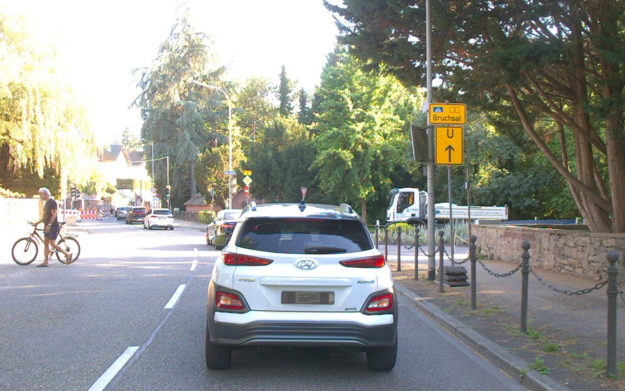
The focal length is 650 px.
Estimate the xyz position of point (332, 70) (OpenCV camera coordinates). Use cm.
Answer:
(152, -916, 5045)

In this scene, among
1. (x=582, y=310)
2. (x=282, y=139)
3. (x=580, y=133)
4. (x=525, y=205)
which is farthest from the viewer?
(x=282, y=139)

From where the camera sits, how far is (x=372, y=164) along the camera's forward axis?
5101cm

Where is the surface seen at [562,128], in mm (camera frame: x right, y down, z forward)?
(6316, -1621, 16757)

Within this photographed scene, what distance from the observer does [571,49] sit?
1522 centimetres

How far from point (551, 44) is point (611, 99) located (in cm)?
148

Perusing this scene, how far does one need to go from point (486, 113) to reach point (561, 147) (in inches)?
80.0

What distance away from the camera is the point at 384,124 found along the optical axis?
57004 millimetres

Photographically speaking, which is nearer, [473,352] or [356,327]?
[356,327]

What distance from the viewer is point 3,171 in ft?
96.2

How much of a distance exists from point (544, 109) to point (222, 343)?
13.0 metres

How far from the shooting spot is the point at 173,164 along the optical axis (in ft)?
246

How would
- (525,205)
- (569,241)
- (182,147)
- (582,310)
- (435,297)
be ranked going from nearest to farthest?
(582,310) < (435,297) < (569,241) < (525,205) < (182,147)

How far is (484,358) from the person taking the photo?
689 cm

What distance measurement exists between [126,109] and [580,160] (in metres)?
68.7

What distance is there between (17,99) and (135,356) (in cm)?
1814

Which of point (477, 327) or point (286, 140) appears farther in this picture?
point (286, 140)

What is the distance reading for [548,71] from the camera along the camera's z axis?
14684mm

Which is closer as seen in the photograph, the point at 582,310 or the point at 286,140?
the point at 582,310

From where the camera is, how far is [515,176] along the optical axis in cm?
4441

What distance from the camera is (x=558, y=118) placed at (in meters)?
16.3

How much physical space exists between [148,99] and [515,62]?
69.8 m

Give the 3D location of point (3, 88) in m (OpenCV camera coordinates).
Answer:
(-10.52, -3.46, 21.85)
